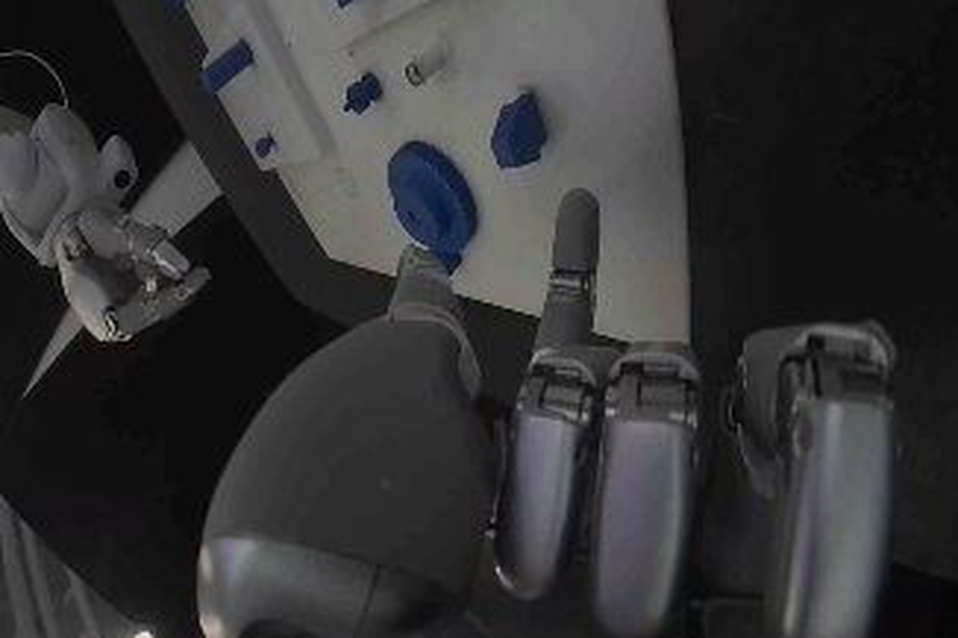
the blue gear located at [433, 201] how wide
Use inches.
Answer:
2.4
